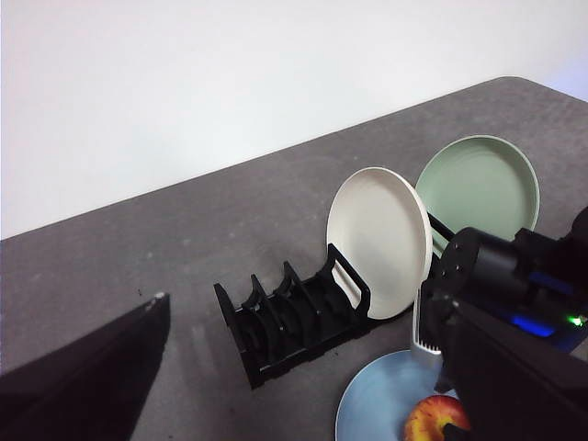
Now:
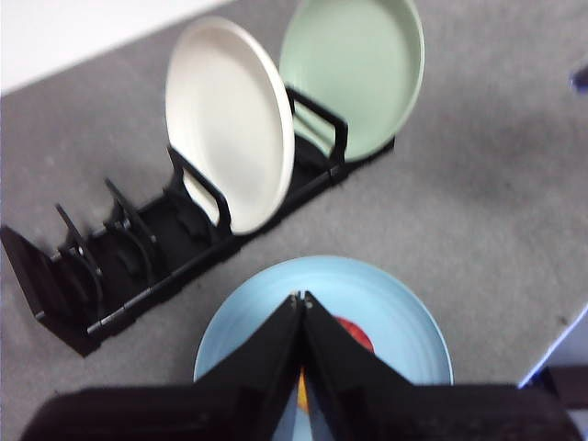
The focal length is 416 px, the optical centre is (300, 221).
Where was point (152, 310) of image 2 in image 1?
[301, 365]
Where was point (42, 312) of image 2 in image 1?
[244, 349]
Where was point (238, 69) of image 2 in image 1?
[393, 201]
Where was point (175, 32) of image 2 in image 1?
[326, 144]
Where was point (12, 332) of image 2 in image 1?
[203, 359]
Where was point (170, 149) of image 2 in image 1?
[328, 244]
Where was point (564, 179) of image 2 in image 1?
out of view
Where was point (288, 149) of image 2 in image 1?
[426, 267]
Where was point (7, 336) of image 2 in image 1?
[199, 362]
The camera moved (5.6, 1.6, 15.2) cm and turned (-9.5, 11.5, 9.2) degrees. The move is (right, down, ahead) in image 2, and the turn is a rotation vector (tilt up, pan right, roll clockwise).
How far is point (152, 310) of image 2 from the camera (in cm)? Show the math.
Match in image 1: (301, 365)
Lens distortion: small
With the camera's turn undone = (301, 365) rotated by (9.5, -11.5, -9.2) degrees = (236, 298)
Parallax in x = 236 − 152 = 84 px
Pixels from centre = 236 − 300 = -64 px
Depth = (focal length × move right − pixels from centre × move ahead) ÷ parallax = (416 × 5.6 − (-64) × 15.2) ÷ 84 = (2329.6 − (-972.8)) ÷ 84 = 3302.4 ÷ 84 = 39.3 cm
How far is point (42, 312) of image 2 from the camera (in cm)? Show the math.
Match in image 1: (244, 349)
Lens distortion: small
With the camera's turn undone = (244, 349) rotated by (9.5, -11.5, -9.2) degrees = (176, 294)
Parallax in x = 176 − 42 = 134 px
Pixels from centre = 176 − 300 = -124 px
Depth = (focal length × move right − pixels from centre × move ahead) ÷ parallax = (416 × 5.6 − (-124) × 15.2) ÷ 134 = (2329.6 − (-1884.8)) ÷ 134 = 4214.4 ÷ 134 = 31.5 cm
